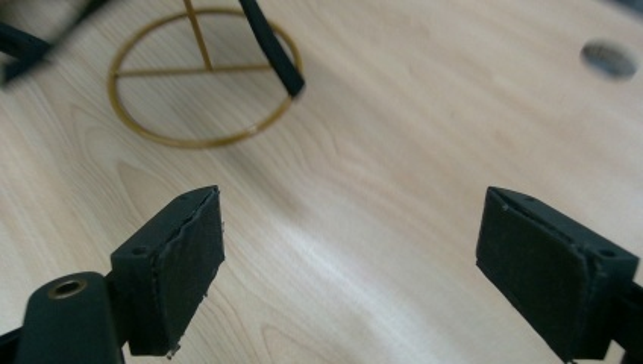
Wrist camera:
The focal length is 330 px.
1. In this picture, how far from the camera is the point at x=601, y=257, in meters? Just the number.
0.060
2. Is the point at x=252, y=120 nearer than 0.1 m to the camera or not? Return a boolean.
False
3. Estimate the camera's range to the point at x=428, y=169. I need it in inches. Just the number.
9.6
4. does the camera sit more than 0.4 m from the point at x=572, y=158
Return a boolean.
False
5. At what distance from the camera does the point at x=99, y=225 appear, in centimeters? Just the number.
21.4
